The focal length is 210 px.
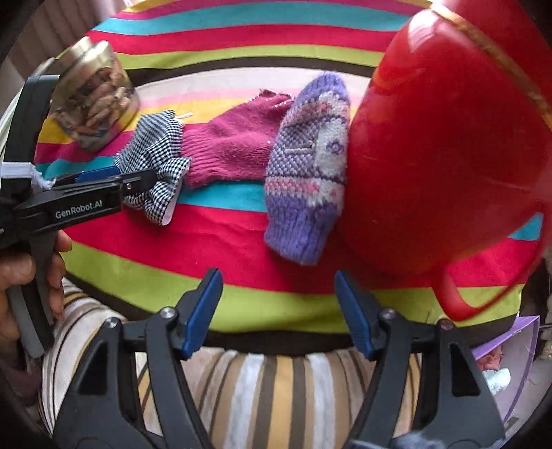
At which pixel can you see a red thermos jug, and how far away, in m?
[449, 145], 0.056 m

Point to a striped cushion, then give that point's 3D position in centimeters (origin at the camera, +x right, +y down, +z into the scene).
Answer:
[276,390], at (-0.1, 10.2, 9.6)

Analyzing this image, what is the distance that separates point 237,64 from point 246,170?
22.6 centimetres

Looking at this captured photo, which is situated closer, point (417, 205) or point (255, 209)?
point (417, 205)

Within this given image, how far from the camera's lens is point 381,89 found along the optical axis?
77 mm

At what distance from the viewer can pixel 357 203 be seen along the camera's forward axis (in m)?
0.121

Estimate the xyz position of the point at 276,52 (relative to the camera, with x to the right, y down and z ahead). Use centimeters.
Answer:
(-0.3, -28.9, 28.6)

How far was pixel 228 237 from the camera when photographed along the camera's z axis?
0.178 meters

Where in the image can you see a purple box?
(507, 356)

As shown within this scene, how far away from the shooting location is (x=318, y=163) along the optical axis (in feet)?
0.391

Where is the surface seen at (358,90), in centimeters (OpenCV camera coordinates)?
(11.0, -17.6, 23.8)

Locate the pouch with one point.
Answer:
(155, 162)

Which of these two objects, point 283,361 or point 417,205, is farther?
point 283,361

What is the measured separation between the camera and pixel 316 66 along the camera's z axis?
10.24 inches

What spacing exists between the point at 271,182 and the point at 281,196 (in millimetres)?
16

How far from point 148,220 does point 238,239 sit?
10.0 centimetres

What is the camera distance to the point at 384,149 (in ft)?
0.285

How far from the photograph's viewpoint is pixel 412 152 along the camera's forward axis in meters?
0.074

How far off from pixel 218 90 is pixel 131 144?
141 mm

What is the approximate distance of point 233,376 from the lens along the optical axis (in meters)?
0.109

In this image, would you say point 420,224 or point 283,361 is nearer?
point 420,224
